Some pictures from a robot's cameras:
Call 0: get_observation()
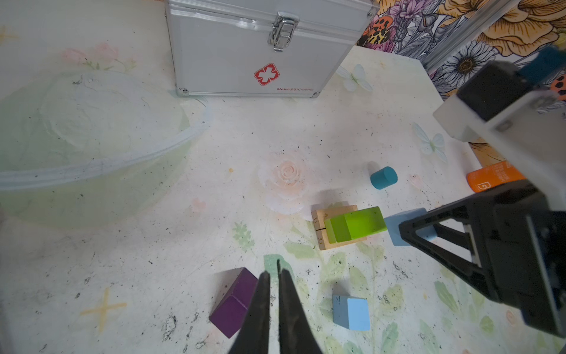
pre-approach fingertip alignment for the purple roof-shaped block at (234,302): Left 0.039 m; down 0.108 m
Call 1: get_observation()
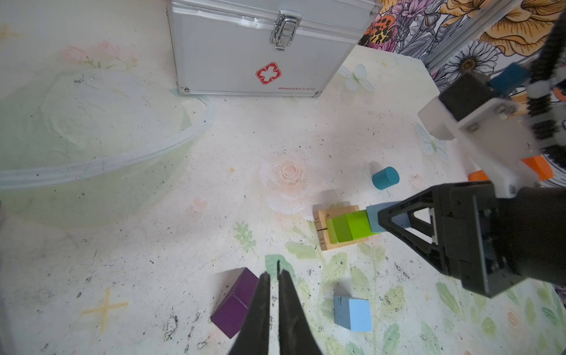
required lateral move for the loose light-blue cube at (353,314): Right
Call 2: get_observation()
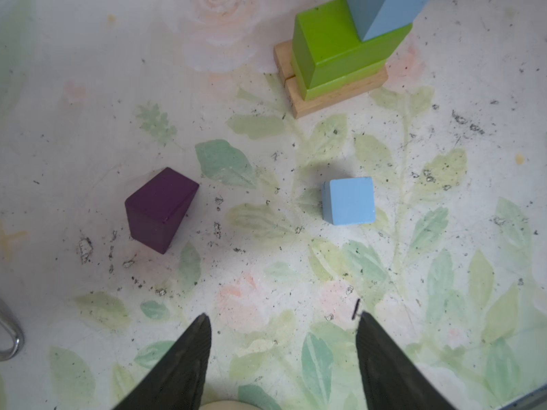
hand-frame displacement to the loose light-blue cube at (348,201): Right 0.044 m; up 0.016 m; forward 0.076 m
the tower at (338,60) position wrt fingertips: Right 0.032 m; up 0.094 m; forward 0.089 m
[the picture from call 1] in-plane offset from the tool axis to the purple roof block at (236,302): Left 0.037 m; down 0.107 m
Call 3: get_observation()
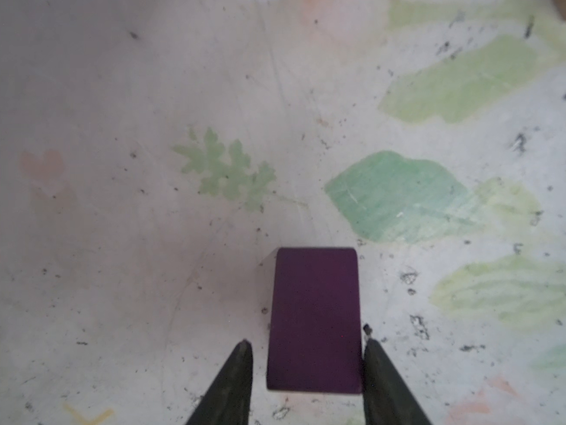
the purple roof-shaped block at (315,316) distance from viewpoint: 0.090 m
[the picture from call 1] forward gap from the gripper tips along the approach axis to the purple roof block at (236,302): 0.059 m
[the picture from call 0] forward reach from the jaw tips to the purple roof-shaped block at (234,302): 0.059 m
